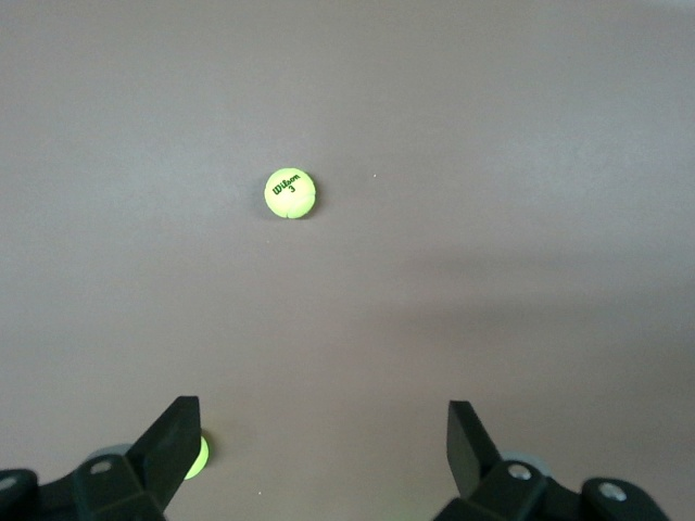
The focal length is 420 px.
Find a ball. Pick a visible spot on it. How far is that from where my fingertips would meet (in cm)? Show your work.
Where the fingertips would meet: at (324, 424), depth ≈ 16.4 cm
Ball: at (290, 190), depth ≈ 55.2 cm
Ahead = object depth − fingertip depth = 55.2 − 16.4 = 38.8 cm
Right of the fingertips ≈ -6.9 cm
Down from the fingertips ≈ -16.0 cm
Distance = √(ahead² + right² + down²) = √(38.8² + (-6.9)² + (-16.0)²) = 42.5 cm
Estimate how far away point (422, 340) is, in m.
0.642
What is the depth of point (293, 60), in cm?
58.9
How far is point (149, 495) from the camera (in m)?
0.087
